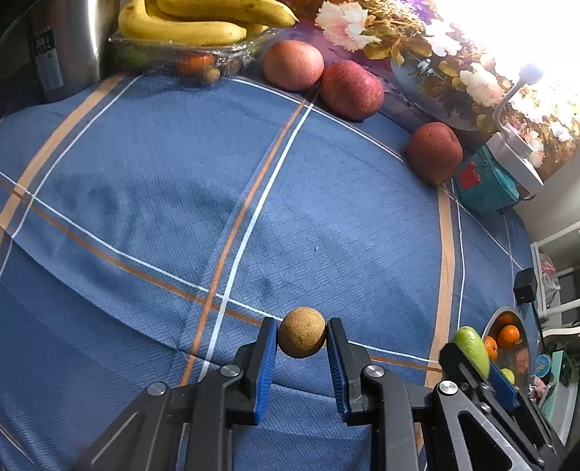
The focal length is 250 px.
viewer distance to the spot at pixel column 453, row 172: 0.252 metres
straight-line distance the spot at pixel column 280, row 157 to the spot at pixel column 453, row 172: 0.216 metres
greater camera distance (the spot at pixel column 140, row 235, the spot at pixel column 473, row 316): the spot at pixel column 473, row 316
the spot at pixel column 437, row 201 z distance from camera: 0.269 metres
